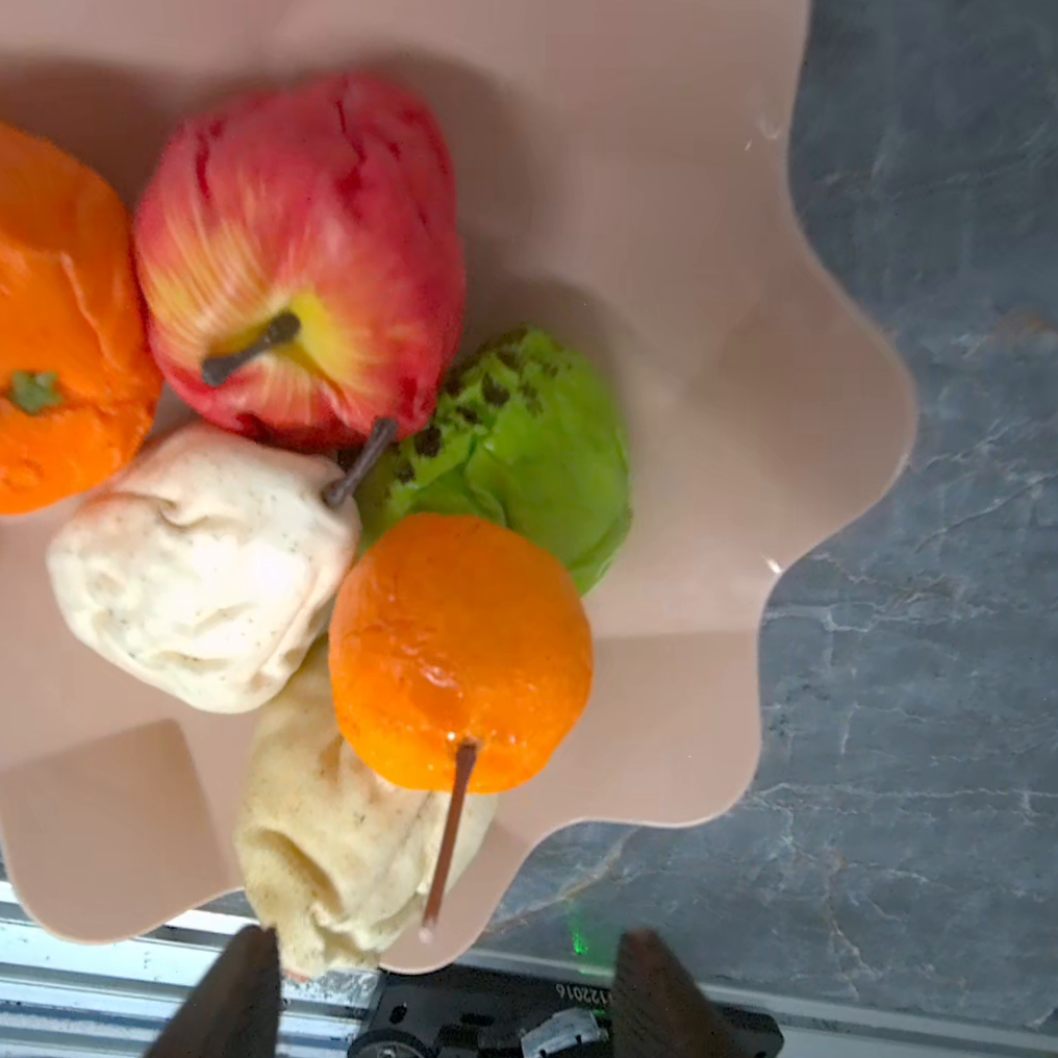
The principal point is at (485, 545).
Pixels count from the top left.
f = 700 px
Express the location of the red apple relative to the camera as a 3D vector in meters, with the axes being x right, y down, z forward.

(-0.025, -0.052, 0.116)

